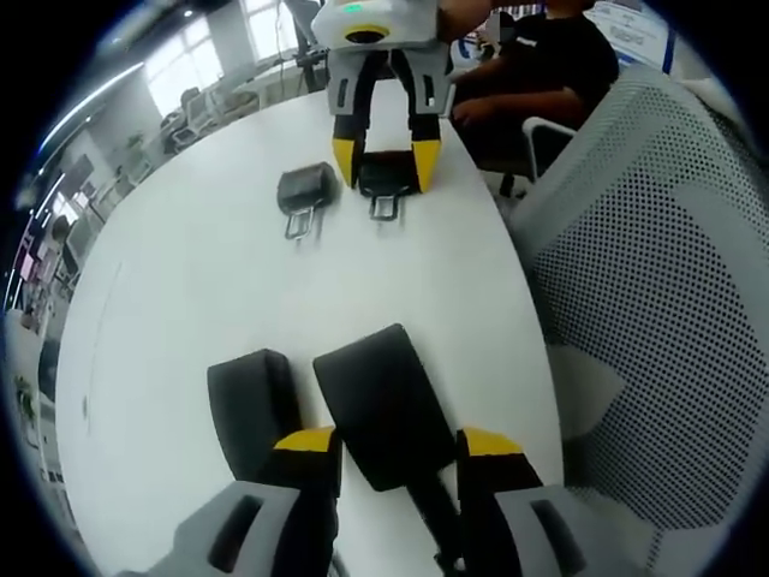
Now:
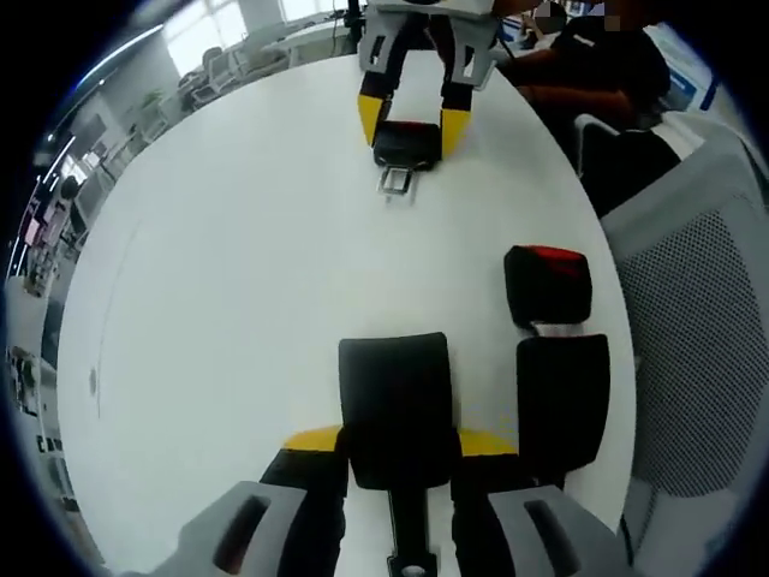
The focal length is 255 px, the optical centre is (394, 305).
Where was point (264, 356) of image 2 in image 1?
[187, 374]
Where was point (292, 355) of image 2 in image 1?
[202, 373]
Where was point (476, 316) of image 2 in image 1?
[330, 335]
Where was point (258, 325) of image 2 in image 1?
[185, 351]
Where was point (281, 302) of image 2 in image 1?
[198, 333]
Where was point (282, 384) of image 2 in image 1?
[196, 395]
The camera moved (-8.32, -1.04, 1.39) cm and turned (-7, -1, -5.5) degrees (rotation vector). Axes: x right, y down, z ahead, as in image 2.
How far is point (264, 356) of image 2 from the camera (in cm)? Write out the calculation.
Same point in image 1: (187, 374)
Lens distortion: too large to triangulate
Estimated depth ≈ 13.7 cm
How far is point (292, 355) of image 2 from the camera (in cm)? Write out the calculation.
Same point in image 1: (202, 373)
Lens distortion: too large to triangulate
Estimated depth ≈ 13.7 cm
